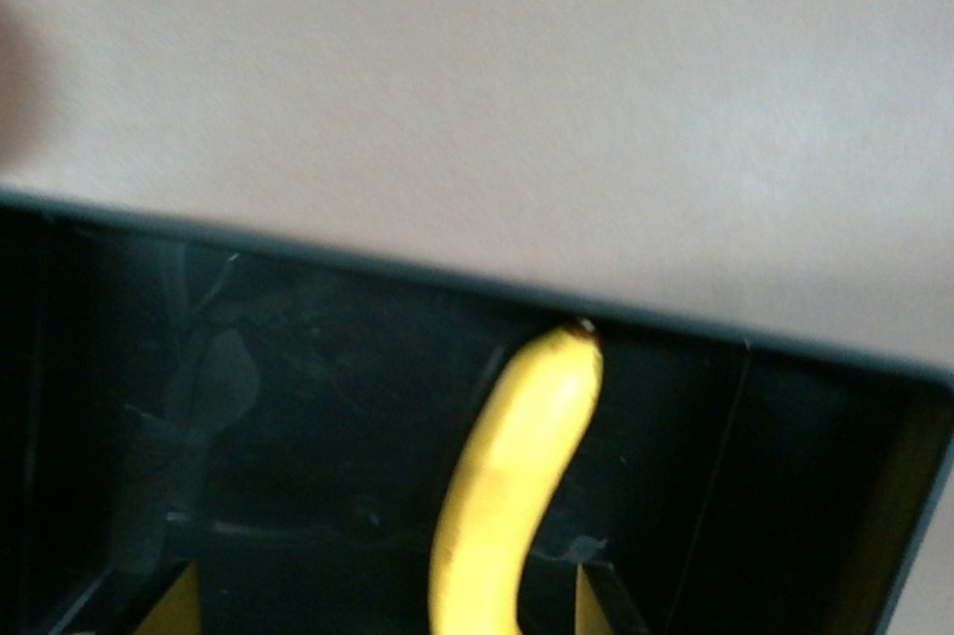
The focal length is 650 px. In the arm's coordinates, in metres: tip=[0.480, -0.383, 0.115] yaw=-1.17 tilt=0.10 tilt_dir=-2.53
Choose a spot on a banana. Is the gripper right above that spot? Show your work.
Banana: pixel (531, 423)
Where the gripper would land: (399, 447)
Error right in the image ≈ 0.051 m
Error up in the image ≈ 0.021 m
Image right, in the arm's axes = (cos(yaw), sin(yaw)) = (cos(-1.17), sin(-1.17)) = (0.390, -0.921)
Image up, in the arm's axes = (-sin(yaw), cos(yaw)) = (0.921, 0.390)
Move = error right × image right + error up × image up = 0.051 × (0.390, -0.921) + 0.021 × (0.921, 0.390) = (0.039, -0.039) m
New position = tip + move = (0.480, -0.383) + (0.039, -0.039) = (0.519, -0.422) m
Length of the move = √(0.039² + (-0.039)²) = 0.055 m
Lined up (within 0.02 m)? 0.055 ≥ 0.02, so no
